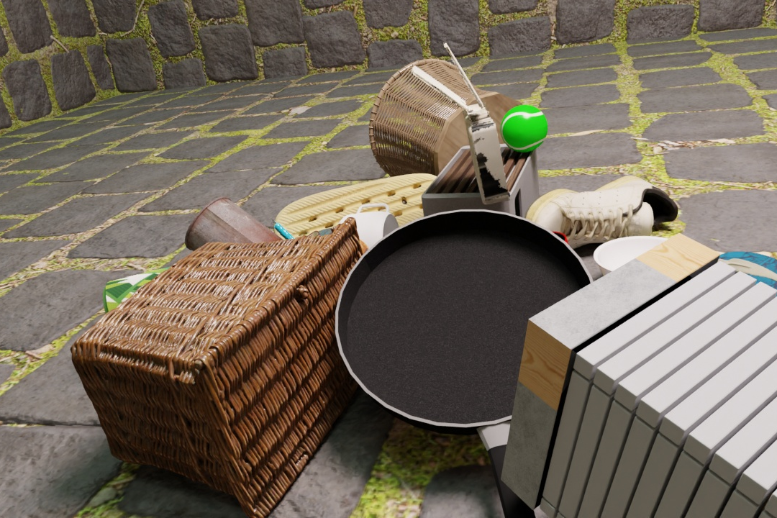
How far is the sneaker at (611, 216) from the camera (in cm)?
86.8
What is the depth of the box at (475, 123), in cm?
77.7
